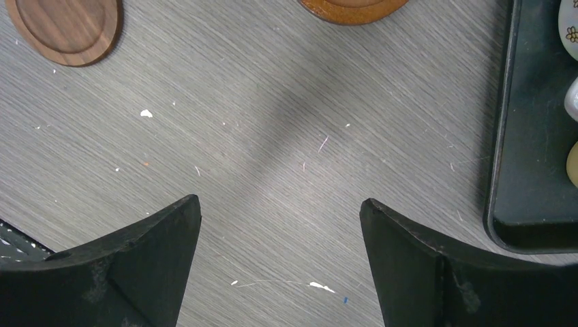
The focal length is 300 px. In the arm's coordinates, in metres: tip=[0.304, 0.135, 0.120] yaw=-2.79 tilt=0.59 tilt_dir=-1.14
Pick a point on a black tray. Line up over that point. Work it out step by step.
Black tray: at (530, 217)
Where the gripper would land: (288, 152)
Gap right in the picture ≈ 0.215 m
Gap up in the picture ≈ -0.055 m
Picture right, in the arm's axes = (cos(yaw), sin(yaw)) = (cos(-2.79), sin(-2.79)) = (-0.939, -0.344)
Picture up, in the arm's axes = (-sin(yaw), cos(yaw)) = (0.344, -0.939)
Move = gap right · picture right + gap up · picture up = 0.215 · (-0.939, -0.344) + (-0.055) · (0.344, -0.939) = (-0.221, -0.022) m
Target = tip + move = (0.304, 0.135) + (-0.221, -0.022) = (0.083, 0.113) m
Distance to move = √((-0.221)² + (-0.022)²) = 0.222 m
Lined up before moving (within 0.02 m)? 0.222 ≥ 0.02, so no
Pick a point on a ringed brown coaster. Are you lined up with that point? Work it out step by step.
Ringed brown coaster: at (71, 28)
Where the gripper would land: (288, 152)
Gap right in the picture ≈ -0.169 m
Gap up in the picture ≈ 0.099 m
Picture right, in the arm's axes = (cos(yaw), sin(yaw)) = (cos(-2.79), sin(-2.79)) = (-0.939, -0.344)
Picture up, in the arm's axes = (-sin(yaw), cos(yaw)) = (0.344, -0.939)
Move = gap right · picture right + gap up · picture up = -0.169 · (-0.939, -0.344) + 0.099 · (0.344, -0.939) = (0.193, -0.035) m
Target = tip + move = (0.304, 0.135) + (0.193, -0.035) = (0.497, 0.100) m
Distance to move = √(0.193² + (-0.035)²) = 0.196 m
Lined up (within 0.02 m)? 0.196 ≥ 0.02, so no
